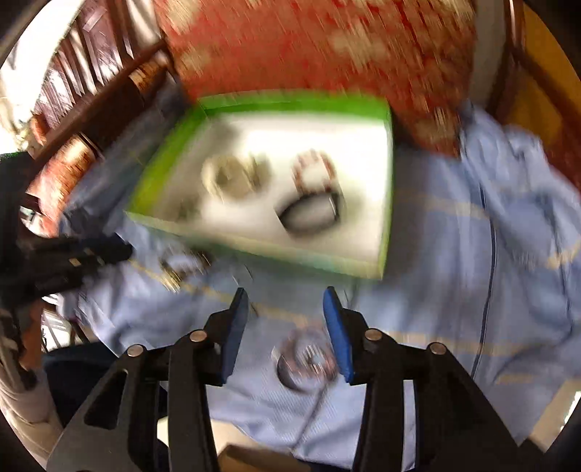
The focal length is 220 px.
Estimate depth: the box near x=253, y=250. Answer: The distance from the camera to the box near x=253, y=250 comes out to 17.2 cm.
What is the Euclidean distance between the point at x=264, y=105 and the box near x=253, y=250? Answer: In the real scene, the point at x=264, y=105 and the box near x=253, y=250 are separated by 21.1 cm, point to point.
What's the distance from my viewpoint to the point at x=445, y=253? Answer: The depth at the point at x=445, y=253 is 19.5 cm.
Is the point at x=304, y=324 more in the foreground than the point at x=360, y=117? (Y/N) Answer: Y
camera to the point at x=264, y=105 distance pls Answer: Relative to the camera, the point at x=264, y=105 sits at a depth of 26.7 cm.
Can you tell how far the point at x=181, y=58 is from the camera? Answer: The camera is separated from the point at x=181, y=58 by 23.2 cm.
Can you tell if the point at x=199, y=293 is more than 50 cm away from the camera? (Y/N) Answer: N
